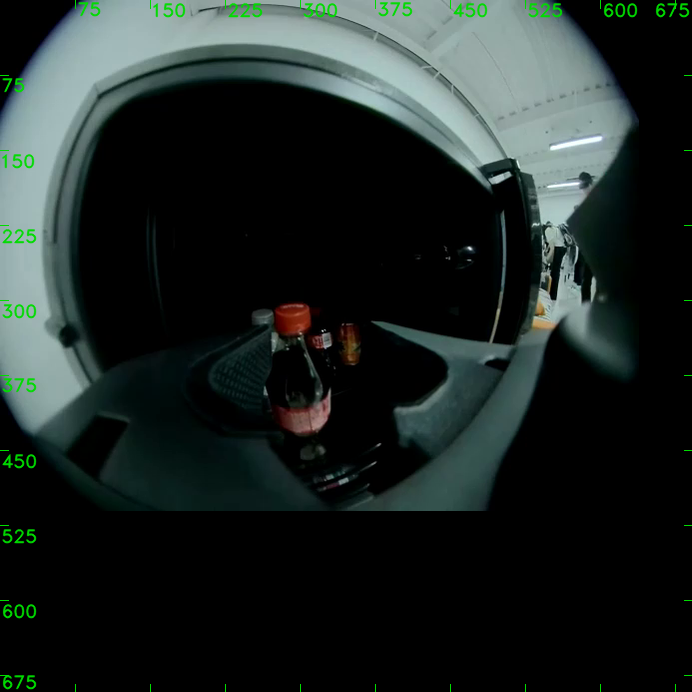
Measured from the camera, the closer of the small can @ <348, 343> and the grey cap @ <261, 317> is the grey cap.
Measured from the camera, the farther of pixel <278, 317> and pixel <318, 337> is pixel <318, 337>.
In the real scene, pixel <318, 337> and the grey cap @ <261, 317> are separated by 15 centimeters, point to point.
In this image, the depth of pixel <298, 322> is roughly 11 centimeters.
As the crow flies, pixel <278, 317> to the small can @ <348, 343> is 30 centimeters.
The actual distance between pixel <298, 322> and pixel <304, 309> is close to 1 centimeter.
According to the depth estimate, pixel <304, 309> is 11 centimeters from the camera.
